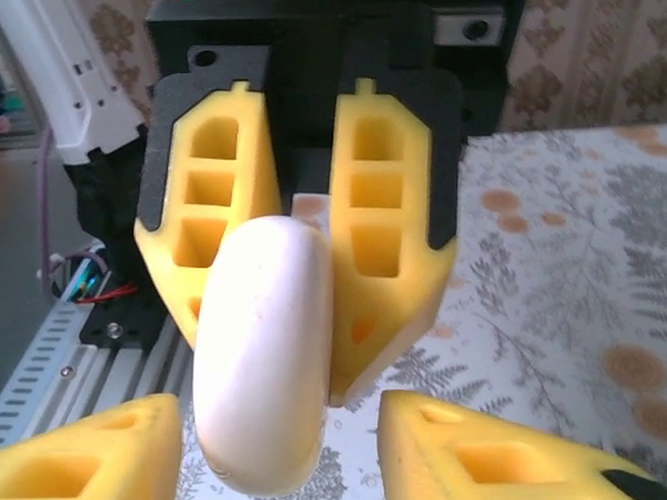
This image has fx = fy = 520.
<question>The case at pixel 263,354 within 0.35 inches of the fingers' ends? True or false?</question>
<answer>False</answer>
